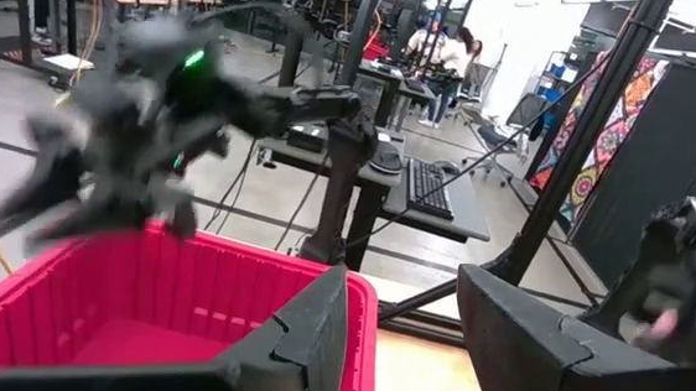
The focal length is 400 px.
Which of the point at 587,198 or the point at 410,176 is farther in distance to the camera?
the point at 587,198

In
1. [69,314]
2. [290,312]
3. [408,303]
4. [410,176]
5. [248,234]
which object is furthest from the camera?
[248,234]

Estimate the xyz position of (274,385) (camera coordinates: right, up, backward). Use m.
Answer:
(-0.008, -0.021, -0.044)

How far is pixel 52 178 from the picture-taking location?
35.4 centimetres

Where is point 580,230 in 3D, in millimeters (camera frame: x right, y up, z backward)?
(2259, -343, -3768)

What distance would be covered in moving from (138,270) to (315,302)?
2.193 ft

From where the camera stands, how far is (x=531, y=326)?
0.224ft

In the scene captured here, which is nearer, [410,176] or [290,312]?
[290,312]

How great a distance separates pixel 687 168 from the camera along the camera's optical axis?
2.791 m

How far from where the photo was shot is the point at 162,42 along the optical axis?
1.204ft

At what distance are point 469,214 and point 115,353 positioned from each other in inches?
43.61

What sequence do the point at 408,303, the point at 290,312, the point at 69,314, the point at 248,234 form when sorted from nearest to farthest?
1. the point at 290,312
2. the point at 69,314
3. the point at 408,303
4. the point at 248,234

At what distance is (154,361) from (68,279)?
18.3 cm

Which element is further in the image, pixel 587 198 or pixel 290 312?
pixel 587 198

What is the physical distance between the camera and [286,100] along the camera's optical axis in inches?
20.00

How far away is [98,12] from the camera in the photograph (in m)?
4.420

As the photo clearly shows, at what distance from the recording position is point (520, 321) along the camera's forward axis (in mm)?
71

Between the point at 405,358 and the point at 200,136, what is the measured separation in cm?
61.9

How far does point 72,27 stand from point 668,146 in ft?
18.639

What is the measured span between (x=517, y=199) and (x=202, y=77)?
4.833m

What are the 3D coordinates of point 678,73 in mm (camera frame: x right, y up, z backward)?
(2689, 994, -3143)

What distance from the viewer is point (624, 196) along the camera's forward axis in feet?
10.905

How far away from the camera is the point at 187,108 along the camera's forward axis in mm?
383
